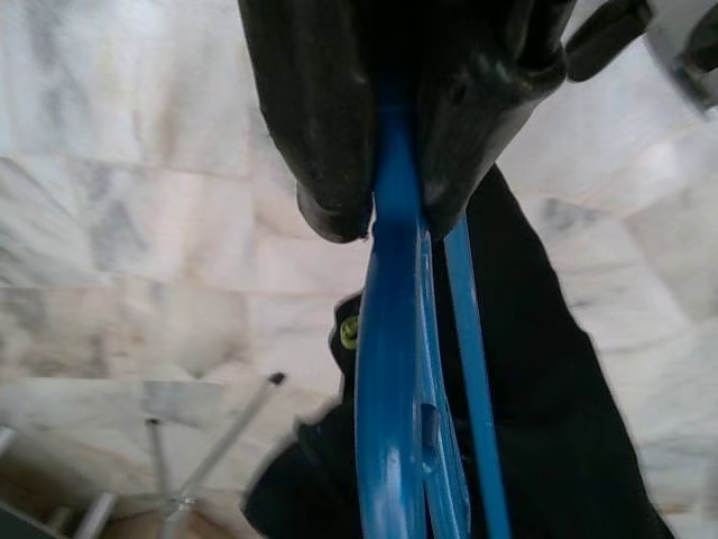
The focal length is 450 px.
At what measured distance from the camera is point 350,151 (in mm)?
65

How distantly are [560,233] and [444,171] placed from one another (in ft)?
2.815

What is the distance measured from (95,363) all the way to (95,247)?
364mm

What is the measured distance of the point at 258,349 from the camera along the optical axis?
1.058 m

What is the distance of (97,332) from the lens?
1060 mm

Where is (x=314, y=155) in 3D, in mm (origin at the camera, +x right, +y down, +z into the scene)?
(-6, -18, 65)

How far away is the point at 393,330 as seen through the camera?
0.065 meters

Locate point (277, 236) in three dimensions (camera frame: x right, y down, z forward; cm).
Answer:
(-16.0, -8.0, 88.1)

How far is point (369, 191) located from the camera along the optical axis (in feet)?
0.241

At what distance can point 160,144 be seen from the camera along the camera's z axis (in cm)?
79.2

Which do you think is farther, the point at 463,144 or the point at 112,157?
the point at 112,157

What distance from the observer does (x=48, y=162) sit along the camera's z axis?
827 millimetres

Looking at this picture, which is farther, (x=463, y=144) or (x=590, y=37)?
(x=590, y=37)

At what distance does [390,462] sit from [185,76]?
31.45 inches

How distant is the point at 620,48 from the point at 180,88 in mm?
670

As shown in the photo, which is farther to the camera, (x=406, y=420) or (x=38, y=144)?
(x=38, y=144)

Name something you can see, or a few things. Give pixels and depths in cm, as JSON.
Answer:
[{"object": "blue bar", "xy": [387, 337], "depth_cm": 6.5}]

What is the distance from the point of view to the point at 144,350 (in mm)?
1084
